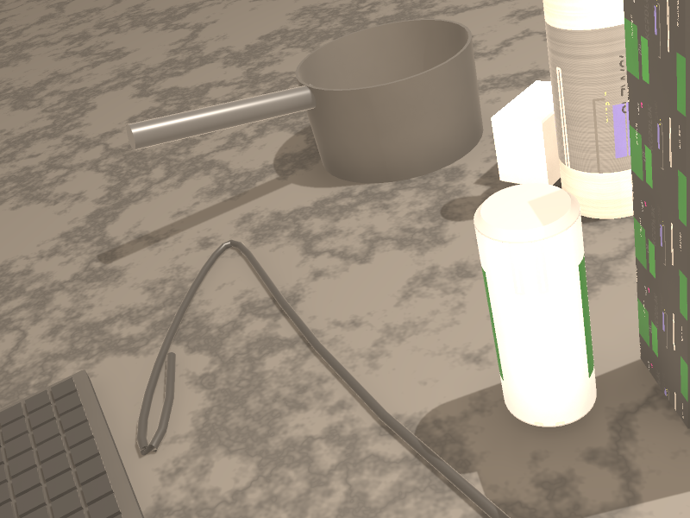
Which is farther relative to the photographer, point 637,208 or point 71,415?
point 71,415

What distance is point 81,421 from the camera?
0.54m

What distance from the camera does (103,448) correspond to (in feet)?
1.69

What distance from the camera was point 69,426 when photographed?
0.54 m

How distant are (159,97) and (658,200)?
848 mm

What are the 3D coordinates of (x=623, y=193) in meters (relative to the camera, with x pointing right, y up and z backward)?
(0.208, 0.049, -0.607)

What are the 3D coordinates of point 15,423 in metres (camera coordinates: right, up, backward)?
(-0.224, -0.112, -0.552)

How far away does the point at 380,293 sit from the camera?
609mm

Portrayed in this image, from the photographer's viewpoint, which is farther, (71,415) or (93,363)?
(93,363)

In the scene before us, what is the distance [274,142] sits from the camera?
2.931 feet

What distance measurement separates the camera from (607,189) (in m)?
0.61

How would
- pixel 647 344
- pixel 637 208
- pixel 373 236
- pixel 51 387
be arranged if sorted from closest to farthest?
pixel 637 208 < pixel 647 344 < pixel 51 387 < pixel 373 236

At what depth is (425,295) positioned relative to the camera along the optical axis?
0.59 metres

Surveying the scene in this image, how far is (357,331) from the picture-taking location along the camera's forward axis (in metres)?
0.58

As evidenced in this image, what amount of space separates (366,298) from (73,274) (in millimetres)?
300

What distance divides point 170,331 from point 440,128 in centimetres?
30.1

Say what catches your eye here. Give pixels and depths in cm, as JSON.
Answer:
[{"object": "can", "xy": [538, 301], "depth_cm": 40.9}, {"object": "pot", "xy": [369, 117], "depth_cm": 71.8}]
